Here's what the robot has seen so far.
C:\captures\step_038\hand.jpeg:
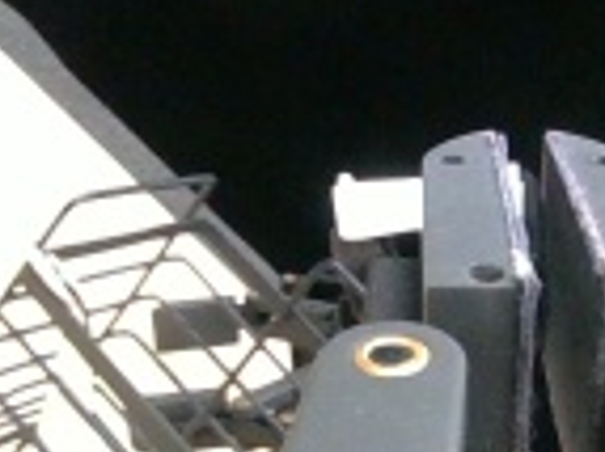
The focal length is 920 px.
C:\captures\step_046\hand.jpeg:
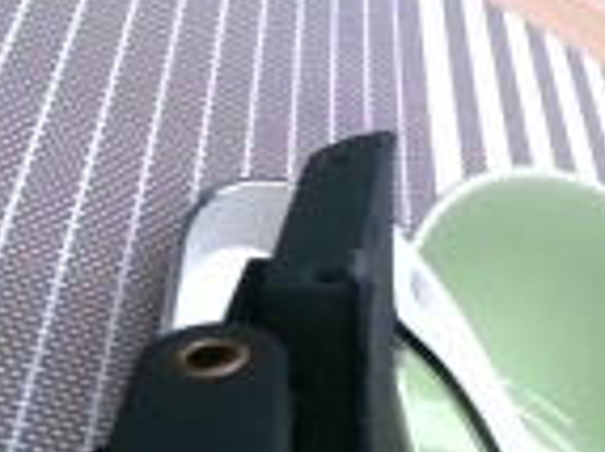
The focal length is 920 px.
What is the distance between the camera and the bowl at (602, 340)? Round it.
0.2 meters

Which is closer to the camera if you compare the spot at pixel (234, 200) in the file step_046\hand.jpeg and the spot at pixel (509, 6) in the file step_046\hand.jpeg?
the spot at pixel (234, 200) in the file step_046\hand.jpeg

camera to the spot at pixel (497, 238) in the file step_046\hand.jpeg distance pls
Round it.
0.2 meters

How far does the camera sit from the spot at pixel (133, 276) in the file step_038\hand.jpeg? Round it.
0.5 meters

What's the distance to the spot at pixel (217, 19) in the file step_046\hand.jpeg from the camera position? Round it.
0.3 meters

